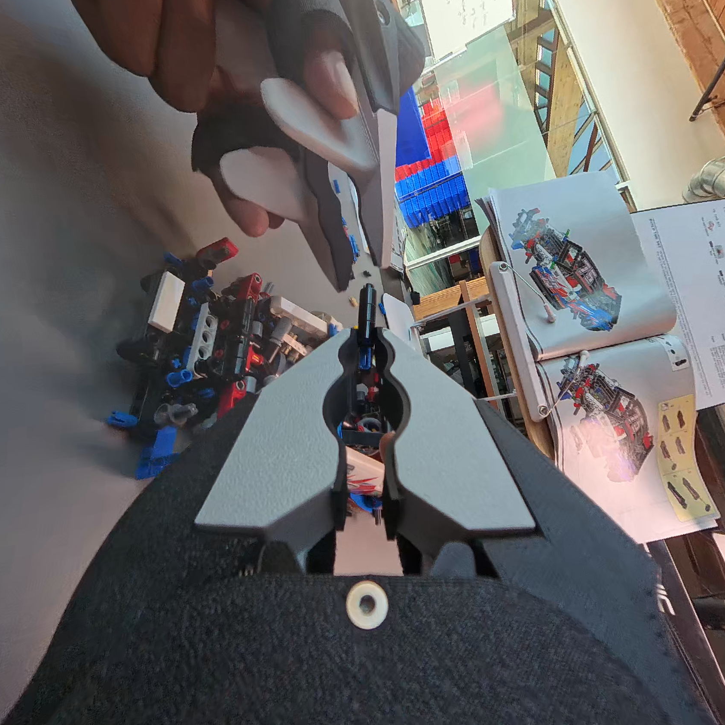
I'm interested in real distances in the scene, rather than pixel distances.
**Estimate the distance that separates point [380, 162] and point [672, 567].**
56.7 cm

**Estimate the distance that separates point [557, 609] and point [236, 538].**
5.2 cm

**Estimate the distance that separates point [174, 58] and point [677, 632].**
65.6 cm

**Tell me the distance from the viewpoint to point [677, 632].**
38.9 cm

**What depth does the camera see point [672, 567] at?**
41.5 cm

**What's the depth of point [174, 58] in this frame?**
13.1 cm

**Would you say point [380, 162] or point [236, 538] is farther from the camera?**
Point [380, 162]

